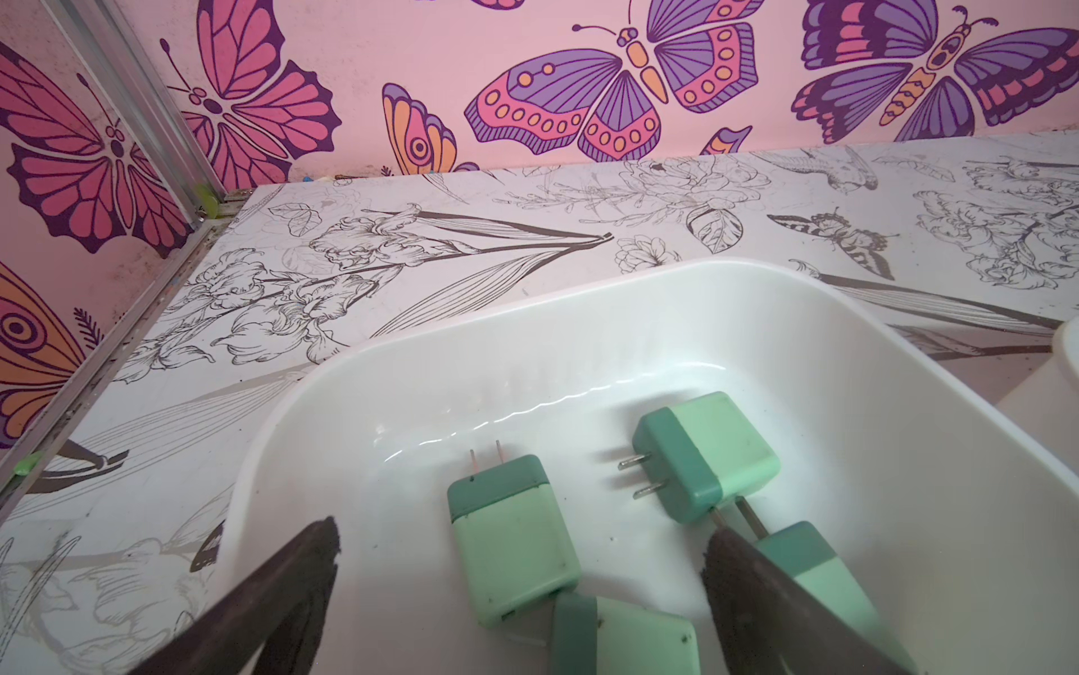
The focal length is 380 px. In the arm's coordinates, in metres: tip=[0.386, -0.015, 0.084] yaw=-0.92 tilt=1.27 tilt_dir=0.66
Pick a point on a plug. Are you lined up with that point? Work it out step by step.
Plug: at (608, 636)
Spot straight below the gripper: (526, 600)
Gap right in the image ≈ 0.026 m
Gap up in the image ≈ -0.010 m
Image right, in the arm's axes = (cos(yaw), sin(yaw)) = (cos(-0.92), sin(-0.92)) = (0.606, -0.796)
Image up, in the arm's axes = (-sin(yaw), cos(yaw)) = (0.796, 0.606)
Move = gap right × image right + gap up × image up = 0.026 × (0.606, -0.796) + (-0.010) × (0.796, 0.606) = (0.008, -0.027) m
New position = tip + move = (0.386, -0.015) + (0.008, -0.027) = (0.394, -0.042) m
Length of the move = √(0.008² + (-0.027)²) = 0.028 m
Lined up (within 0.02 m)? 0.028 ≥ 0.02, so no
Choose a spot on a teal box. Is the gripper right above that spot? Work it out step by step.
Teal box: at (515, 547)
Spot straight below the gripper: (526, 600)
Gap right in the image ≈ -0.004 m
Gap up in the image ≈ 0.016 m
Image right, in the arm's axes = (cos(yaw), sin(yaw)) = (cos(-0.92), sin(-0.92)) = (0.606, -0.796)
Image up, in the arm's axes = (-sin(yaw), cos(yaw)) = (0.796, 0.606)
Move = gap right × image right + gap up × image up = -0.004 × (0.606, -0.796) + 0.016 × (0.796, 0.606) = (0.010, 0.013) m
New position = tip + move = (0.386, -0.015) + (0.010, 0.013) = (0.396, -0.002) m
Length of the move = √(0.010² + 0.013²) = 0.016 m
Lined up (within 0.02 m)? 0.016 < 0.02, so yes
